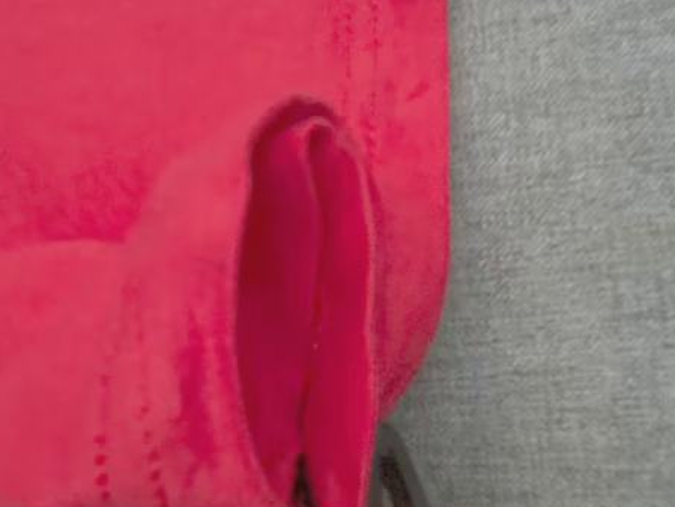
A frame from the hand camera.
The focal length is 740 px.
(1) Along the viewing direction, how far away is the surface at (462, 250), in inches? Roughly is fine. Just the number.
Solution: 5
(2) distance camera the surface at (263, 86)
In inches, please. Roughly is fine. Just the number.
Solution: 5
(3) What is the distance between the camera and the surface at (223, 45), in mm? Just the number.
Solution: 130
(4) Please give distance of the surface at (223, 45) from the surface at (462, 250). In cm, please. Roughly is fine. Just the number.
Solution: 5
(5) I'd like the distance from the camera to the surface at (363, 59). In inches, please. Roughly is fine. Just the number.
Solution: 5
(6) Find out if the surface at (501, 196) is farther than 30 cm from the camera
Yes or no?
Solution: No.
